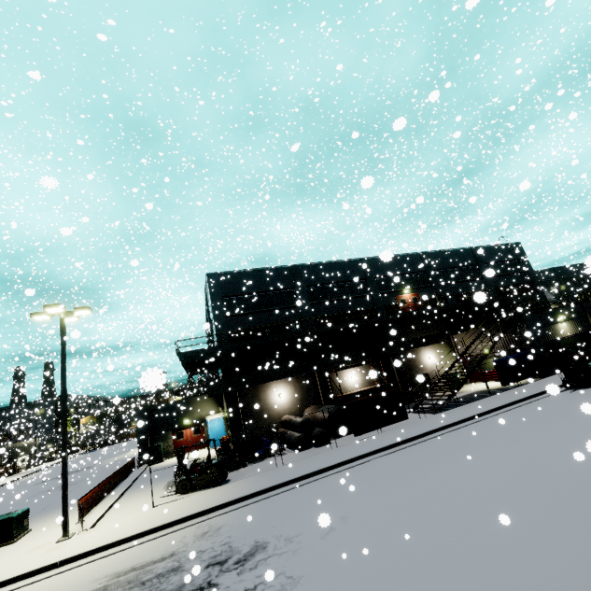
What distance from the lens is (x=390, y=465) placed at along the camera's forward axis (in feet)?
42.0

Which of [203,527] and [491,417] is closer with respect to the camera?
[203,527]

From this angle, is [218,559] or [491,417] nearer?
[218,559]

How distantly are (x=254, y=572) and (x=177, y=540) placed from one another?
4546 mm

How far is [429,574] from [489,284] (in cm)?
3726

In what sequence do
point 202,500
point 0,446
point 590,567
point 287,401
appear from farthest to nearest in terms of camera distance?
point 0,446 > point 287,401 > point 202,500 > point 590,567

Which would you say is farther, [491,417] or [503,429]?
[491,417]

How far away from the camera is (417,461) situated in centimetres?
1248

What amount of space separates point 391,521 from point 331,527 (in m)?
1.75

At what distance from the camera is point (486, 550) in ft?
20.8

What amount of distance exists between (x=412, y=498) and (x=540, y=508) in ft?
11.0

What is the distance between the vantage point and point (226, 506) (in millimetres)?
12247

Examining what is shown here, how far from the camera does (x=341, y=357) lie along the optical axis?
26.6 meters

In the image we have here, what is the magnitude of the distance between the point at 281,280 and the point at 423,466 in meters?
20.0

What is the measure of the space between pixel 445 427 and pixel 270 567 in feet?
40.0

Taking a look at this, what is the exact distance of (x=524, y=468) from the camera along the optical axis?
9.65m

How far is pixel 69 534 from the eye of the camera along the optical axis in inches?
503

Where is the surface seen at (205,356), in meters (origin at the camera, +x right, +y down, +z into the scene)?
(-7.36, 5.00, 24.55)

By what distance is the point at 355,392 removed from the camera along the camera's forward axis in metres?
25.2

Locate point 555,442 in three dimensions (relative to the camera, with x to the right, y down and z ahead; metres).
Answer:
(9.68, 5.47, 11.13)

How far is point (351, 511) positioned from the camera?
31.3 ft

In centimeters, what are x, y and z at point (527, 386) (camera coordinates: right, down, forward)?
(1669, 654, 2151)

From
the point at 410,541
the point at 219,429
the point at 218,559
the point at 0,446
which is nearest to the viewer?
the point at 410,541
